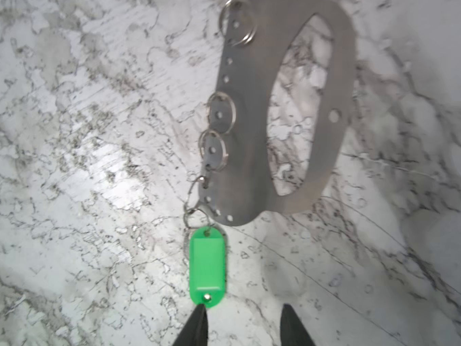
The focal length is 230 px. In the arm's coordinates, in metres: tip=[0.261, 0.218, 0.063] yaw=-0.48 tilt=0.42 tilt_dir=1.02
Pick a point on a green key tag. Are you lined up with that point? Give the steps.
Green key tag: pixel (206, 243)
Spot straight below the gripper: (240, 266)
Gap right in the image ~ -0.022 m
Gap up in the image ~ 0.016 m
Image right, in the arm's axes = (cos(yaw), sin(yaw)) = (cos(-0.48), sin(-0.48)) = (0.887, -0.462)
Image up, in the arm's axes = (-sin(yaw), cos(yaw)) = (0.462, 0.887)
Move = gap right * image right + gap up * image up = -0.022 * (0.887, -0.462) + 0.016 * (0.462, 0.887) = (-0.012, 0.024) m
Goal = tip + move = (0.261, 0.218) + (-0.012, 0.024) = (0.249, 0.242) m
Length of the move = sqrt((-0.012)**2 + 0.024**2) = 0.027 m
Lined up (within 0.02 m)? 0.027 >= 0.02, so no
